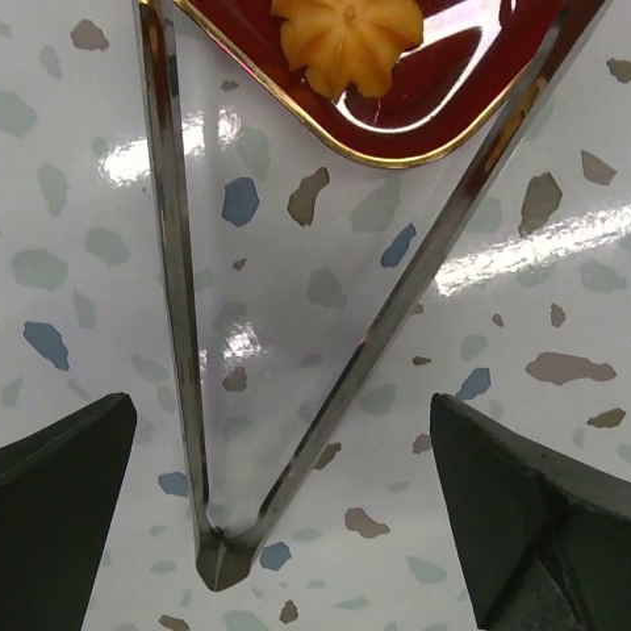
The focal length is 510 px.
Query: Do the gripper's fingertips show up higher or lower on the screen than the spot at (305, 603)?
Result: Higher
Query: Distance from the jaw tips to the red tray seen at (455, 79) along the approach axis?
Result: Roughly 70 mm
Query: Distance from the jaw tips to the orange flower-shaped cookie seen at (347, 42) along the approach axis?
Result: Roughly 67 mm
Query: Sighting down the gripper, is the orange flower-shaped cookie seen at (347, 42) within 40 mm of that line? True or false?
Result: False
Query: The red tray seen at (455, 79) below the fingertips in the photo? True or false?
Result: False
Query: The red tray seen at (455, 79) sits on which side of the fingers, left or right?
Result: Right
